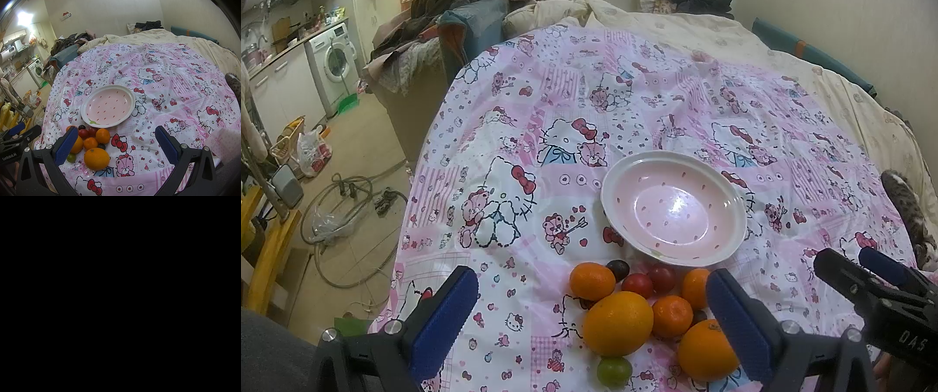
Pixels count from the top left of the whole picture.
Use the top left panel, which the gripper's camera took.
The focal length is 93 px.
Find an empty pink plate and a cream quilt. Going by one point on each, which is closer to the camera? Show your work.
Empty pink plate: at (129, 93), depth ≈ 34.3 cm
Cream quilt: at (165, 36), depth ≈ 83.5 cm
Compare the depths: 34.3 < 83.5
Answer: empty pink plate
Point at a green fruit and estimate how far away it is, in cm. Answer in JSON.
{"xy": [71, 157], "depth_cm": 20.2}
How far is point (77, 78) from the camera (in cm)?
52.9
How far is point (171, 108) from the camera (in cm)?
27.4
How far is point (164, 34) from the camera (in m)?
0.852
